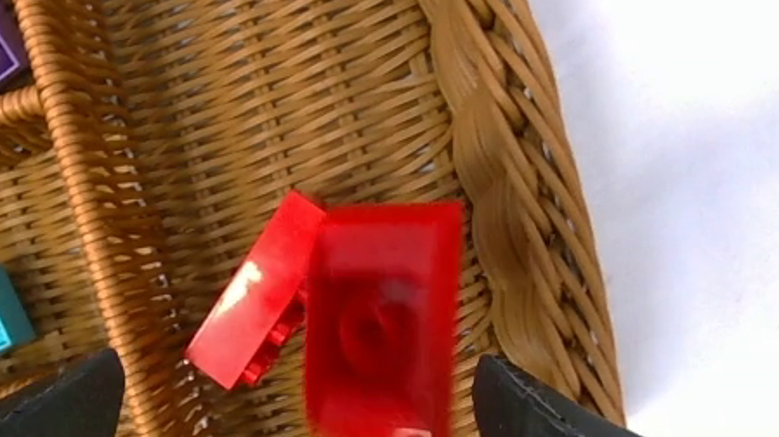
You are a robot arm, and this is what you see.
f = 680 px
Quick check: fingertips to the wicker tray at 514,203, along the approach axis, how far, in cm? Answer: Roughly 5.4 centimetres
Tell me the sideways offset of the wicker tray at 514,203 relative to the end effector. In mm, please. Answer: 58 millimetres to the right
